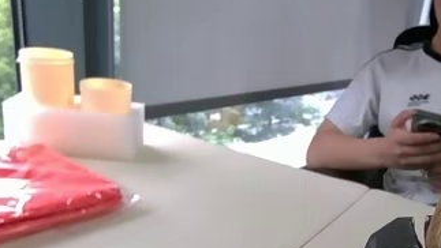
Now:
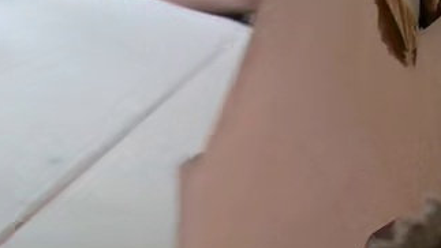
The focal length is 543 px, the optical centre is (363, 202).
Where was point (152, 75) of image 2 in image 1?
[279, 241]
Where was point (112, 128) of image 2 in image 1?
out of view
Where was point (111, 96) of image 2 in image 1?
out of view
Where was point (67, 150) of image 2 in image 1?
out of view
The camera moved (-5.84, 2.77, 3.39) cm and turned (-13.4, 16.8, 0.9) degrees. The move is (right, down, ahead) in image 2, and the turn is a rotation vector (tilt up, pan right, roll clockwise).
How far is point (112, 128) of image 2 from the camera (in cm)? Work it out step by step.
Same point in image 1: out of view, so can't triangulate
Depth by eye ~ 36.5 cm
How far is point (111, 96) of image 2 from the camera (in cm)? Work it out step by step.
Same point in image 1: out of view, so can't triangulate
Depth by eye ~ 40.2 cm
